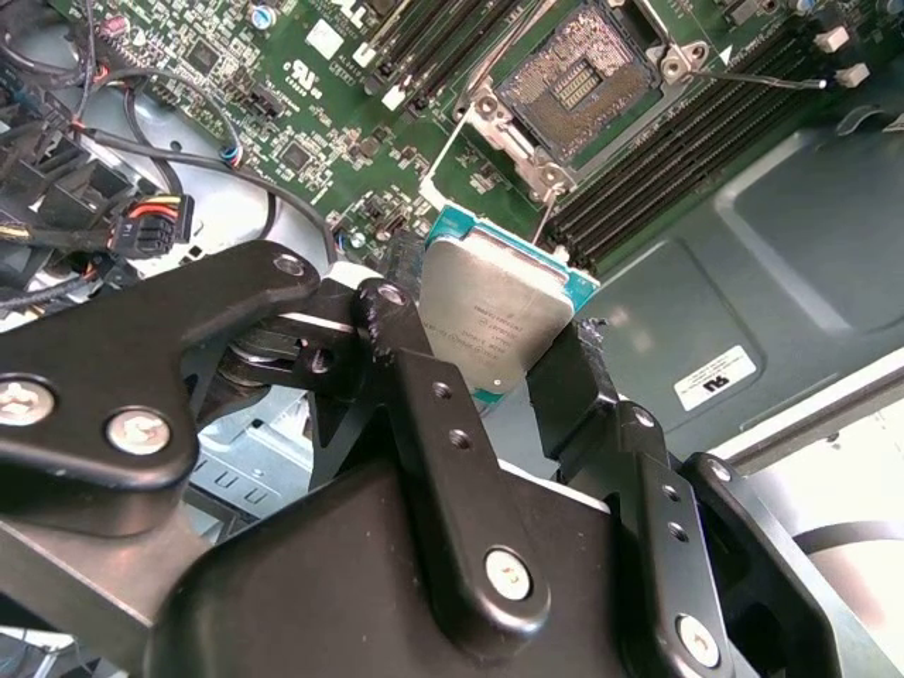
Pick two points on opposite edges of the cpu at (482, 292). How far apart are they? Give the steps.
Actual size ≈ 4.3 cm
Edge pixels: (425, 243), (547, 348)
Size in pixels = √((547 − 425)² + (348 − 243)²) = 161 px
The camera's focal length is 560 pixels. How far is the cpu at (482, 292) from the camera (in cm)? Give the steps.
Distance = focal length × actual size ÷ size in pixels = 560 × 4.3 ÷ 161 = 15.0 cm
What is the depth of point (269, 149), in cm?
28.0
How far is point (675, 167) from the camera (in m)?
0.278
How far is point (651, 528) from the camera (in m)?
0.084
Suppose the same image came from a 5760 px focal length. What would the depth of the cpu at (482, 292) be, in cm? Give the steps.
Distance = focal length × actual size ÷ size in pixels = 5760 × 4.3 ÷ 161 = 153.8 cm
